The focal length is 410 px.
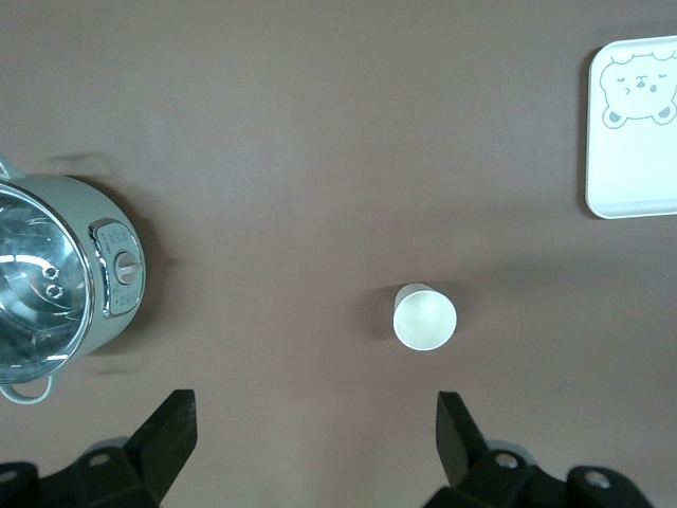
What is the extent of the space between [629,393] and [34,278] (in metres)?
0.828

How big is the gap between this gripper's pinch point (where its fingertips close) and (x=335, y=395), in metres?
0.471

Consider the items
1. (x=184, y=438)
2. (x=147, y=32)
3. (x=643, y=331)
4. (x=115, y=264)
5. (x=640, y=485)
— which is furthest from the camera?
(x=640, y=485)

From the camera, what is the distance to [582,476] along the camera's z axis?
0.097 m

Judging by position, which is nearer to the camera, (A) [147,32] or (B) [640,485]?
(A) [147,32]

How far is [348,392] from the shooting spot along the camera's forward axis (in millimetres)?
612

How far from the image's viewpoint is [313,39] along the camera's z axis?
527mm

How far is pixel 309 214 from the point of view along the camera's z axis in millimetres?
567

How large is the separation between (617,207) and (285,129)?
0.458 meters

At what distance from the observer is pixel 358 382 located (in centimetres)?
60.8

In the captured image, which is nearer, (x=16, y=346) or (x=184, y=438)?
(x=184, y=438)

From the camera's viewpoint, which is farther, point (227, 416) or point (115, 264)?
point (227, 416)

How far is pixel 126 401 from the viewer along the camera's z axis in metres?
0.628

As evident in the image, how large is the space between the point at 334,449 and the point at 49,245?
48.3 cm

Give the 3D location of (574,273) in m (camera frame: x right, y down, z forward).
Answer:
(0.325, 0.021, 0.569)

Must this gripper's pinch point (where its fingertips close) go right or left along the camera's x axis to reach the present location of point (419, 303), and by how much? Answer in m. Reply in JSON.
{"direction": "right", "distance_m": 0.106}

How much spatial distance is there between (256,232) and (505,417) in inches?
18.00

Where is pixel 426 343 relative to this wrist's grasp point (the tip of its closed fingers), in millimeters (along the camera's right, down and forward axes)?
(116, 43, 345)

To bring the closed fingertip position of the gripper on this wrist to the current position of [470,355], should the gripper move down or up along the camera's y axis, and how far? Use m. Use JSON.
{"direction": "down", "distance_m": 0.078}

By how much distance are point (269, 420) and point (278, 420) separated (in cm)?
1.5

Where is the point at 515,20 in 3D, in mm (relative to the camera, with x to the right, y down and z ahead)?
(220, -302, 515)

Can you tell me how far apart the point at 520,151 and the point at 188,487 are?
27.93 inches

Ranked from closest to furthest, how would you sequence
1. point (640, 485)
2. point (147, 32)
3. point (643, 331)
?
point (147, 32)
point (643, 331)
point (640, 485)

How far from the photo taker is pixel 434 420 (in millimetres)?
615

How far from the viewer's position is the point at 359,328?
0.593 metres

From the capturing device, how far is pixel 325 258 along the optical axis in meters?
0.577

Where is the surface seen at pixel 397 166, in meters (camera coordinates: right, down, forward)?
(0.074, -0.124, 0.552)
